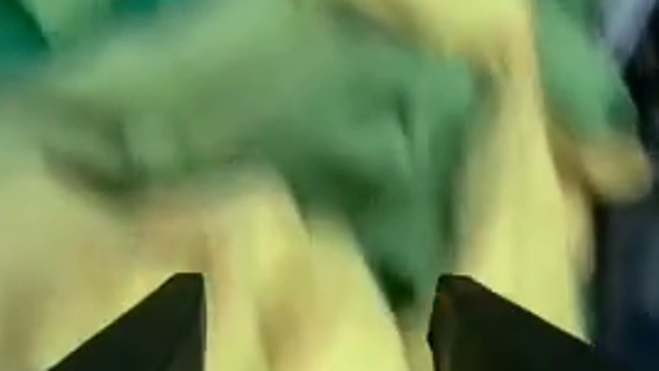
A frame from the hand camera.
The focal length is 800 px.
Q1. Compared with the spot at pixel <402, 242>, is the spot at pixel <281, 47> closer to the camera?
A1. no

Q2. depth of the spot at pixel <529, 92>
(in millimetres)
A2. approx. 399 millimetres

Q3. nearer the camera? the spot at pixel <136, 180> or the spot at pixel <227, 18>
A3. the spot at pixel <136, 180>

